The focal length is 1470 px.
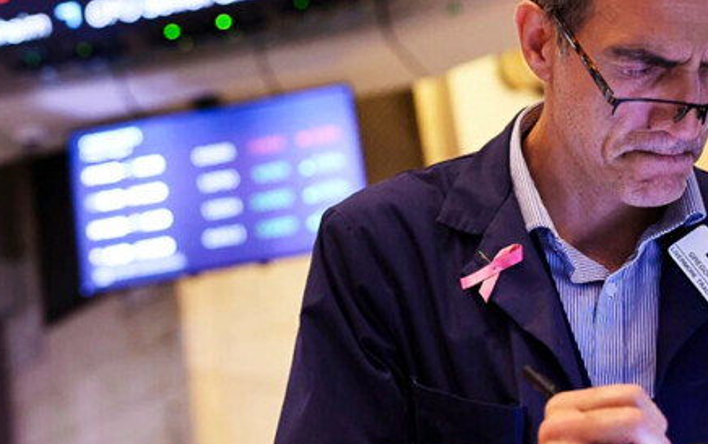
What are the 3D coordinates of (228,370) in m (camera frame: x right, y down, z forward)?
(-0.52, 0.61, 6.07)

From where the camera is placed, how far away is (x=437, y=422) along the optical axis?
5.30 ft

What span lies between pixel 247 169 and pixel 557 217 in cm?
361

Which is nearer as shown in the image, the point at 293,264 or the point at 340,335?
the point at 340,335

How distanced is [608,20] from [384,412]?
50 centimetres

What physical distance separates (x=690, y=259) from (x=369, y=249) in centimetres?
37

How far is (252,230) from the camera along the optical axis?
5.26 meters

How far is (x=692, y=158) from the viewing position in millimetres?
1660

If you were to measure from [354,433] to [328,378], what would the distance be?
7cm

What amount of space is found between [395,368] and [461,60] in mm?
3914

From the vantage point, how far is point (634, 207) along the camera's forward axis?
1765 millimetres

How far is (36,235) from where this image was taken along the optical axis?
21.9 feet

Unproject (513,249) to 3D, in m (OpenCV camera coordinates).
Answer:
(0.18, 0.03, 1.66)

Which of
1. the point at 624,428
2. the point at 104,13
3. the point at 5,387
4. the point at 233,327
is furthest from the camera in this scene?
the point at 5,387

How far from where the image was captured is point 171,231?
530 cm

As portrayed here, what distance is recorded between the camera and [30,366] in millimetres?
7042

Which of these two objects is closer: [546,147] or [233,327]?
[546,147]

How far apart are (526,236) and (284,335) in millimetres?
4403

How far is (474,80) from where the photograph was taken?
5970 mm

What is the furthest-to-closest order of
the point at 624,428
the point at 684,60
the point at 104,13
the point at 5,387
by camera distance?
the point at 5,387, the point at 104,13, the point at 684,60, the point at 624,428

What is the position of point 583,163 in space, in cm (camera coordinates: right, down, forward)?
(27, -7, 171)

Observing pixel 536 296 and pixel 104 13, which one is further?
pixel 104 13

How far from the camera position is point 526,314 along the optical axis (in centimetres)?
161
